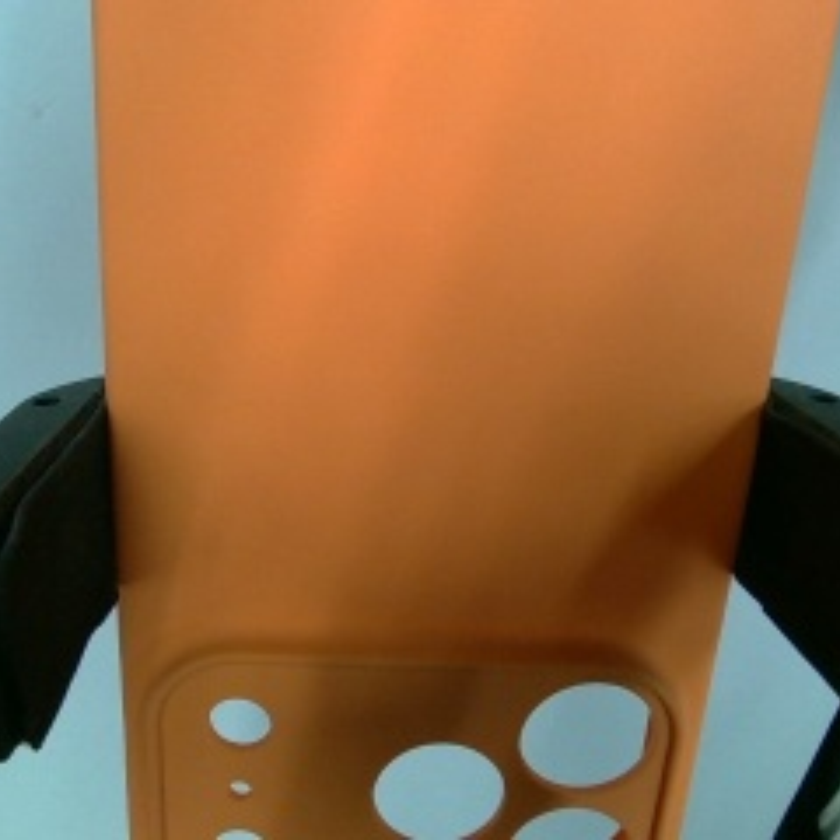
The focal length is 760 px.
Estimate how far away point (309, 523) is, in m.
0.084
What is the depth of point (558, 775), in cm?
22.1
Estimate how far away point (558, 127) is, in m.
0.074
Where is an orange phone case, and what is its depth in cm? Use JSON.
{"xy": [453, 197], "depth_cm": 7.5}
